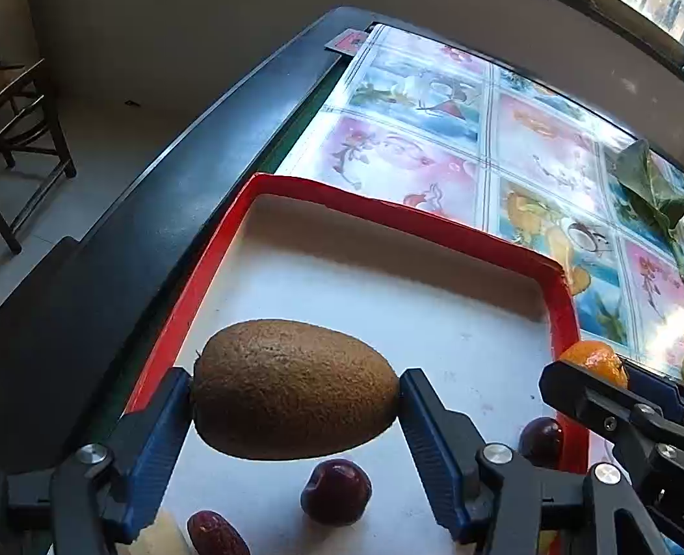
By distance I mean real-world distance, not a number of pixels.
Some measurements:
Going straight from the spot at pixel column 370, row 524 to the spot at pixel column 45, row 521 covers 132 mm.
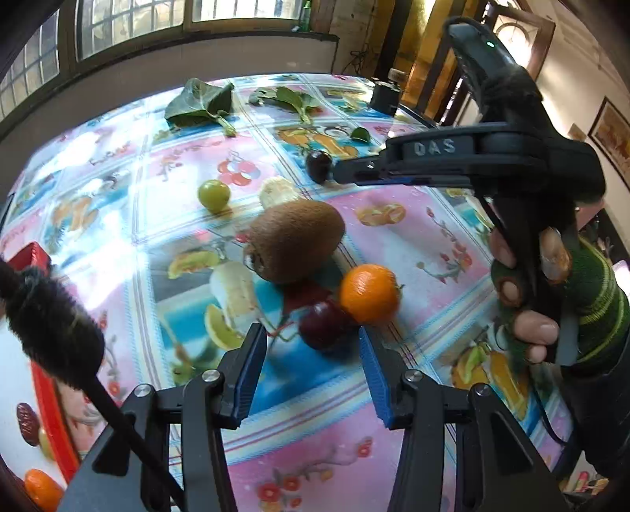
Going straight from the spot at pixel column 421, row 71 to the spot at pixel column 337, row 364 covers 1419 mm.
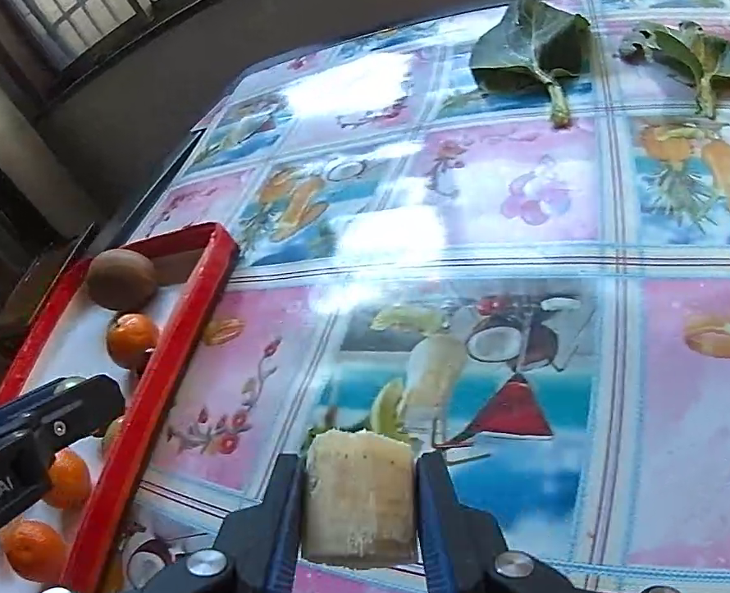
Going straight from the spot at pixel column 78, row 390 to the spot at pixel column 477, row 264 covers 192 mm.
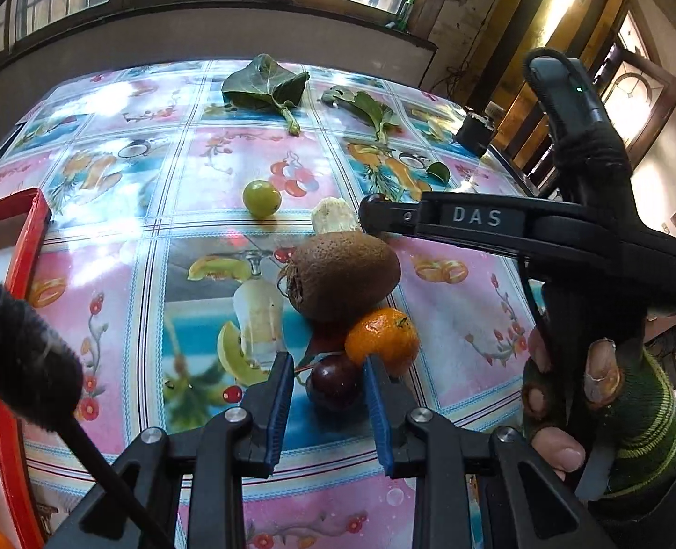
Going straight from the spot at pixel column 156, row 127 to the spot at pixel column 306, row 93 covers 203 mm.
